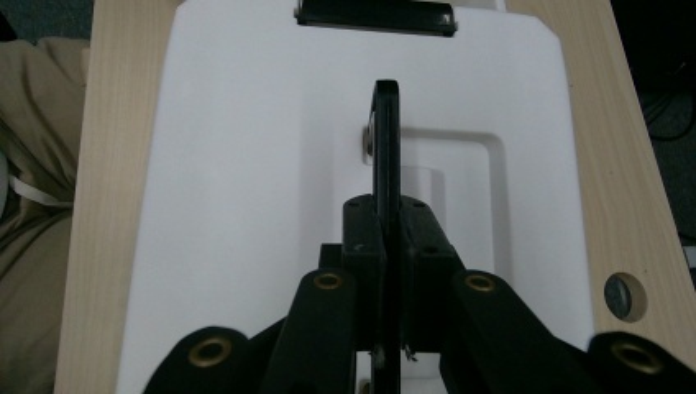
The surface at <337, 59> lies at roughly 15.1 cm from the camera.
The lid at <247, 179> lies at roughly 13.3 cm from the camera.
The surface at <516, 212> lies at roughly 14.2 cm from the camera.
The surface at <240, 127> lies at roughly 13.8 cm from the camera.
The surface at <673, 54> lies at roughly 111.9 cm from the camera.
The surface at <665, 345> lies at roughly 36.6 cm from the camera.
